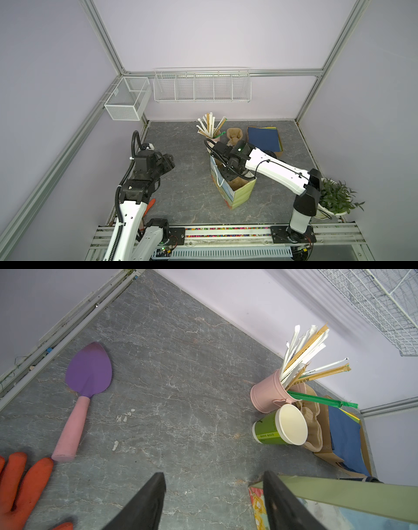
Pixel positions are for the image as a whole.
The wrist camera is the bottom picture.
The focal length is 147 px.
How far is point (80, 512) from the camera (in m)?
0.229
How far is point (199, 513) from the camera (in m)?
0.295
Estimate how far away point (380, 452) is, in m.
0.673
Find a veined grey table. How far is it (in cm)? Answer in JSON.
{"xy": [181, 371], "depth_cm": 38.4}
